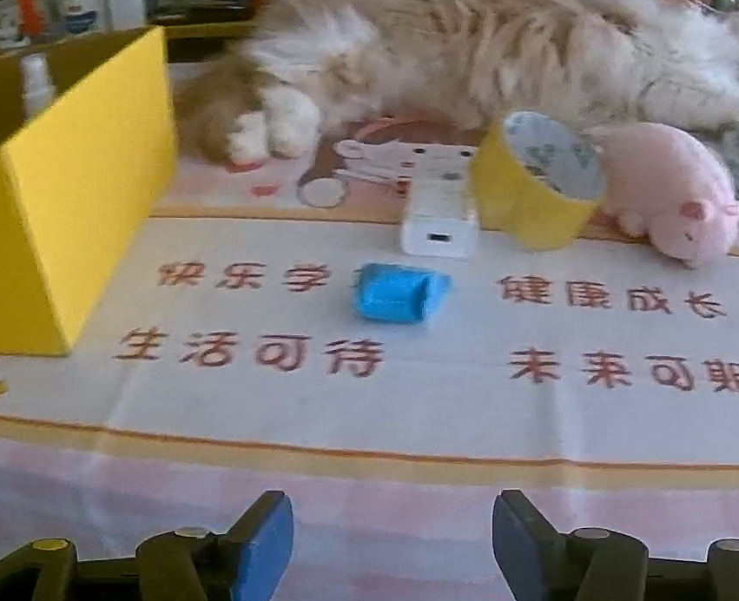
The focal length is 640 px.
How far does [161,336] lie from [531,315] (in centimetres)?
19.1

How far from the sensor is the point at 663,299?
1.145 ft

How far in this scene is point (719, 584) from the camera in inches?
2.73

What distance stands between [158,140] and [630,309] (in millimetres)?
319

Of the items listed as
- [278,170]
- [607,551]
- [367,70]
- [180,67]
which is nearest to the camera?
[607,551]

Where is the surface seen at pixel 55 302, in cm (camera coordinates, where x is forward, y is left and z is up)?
(28.8, 15.2, 0.1)

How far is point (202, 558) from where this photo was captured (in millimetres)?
91

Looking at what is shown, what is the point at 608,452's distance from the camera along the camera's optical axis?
0.850 ft

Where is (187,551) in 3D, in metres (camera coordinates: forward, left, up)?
(0.088, 0.027, -0.036)

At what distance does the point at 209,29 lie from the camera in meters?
0.718

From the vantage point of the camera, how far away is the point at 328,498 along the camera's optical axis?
0.242 m

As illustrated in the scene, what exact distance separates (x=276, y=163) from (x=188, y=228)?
0.105 metres

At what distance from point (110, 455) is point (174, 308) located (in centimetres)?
10.1

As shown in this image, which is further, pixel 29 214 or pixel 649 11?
pixel 649 11

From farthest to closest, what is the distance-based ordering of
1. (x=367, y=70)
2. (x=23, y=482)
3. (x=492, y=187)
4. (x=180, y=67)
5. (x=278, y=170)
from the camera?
(x=180, y=67)
(x=367, y=70)
(x=278, y=170)
(x=492, y=187)
(x=23, y=482)

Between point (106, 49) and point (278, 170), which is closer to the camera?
point (106, 49)

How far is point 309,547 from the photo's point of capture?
240mm

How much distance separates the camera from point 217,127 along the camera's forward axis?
1.608 ft

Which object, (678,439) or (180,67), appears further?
(180,67)

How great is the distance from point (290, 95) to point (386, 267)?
0.230m

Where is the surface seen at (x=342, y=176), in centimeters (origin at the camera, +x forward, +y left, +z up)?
(45.8, 1.9, 8.8)

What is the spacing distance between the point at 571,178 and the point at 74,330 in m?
0.317

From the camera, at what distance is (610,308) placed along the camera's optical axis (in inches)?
13.41
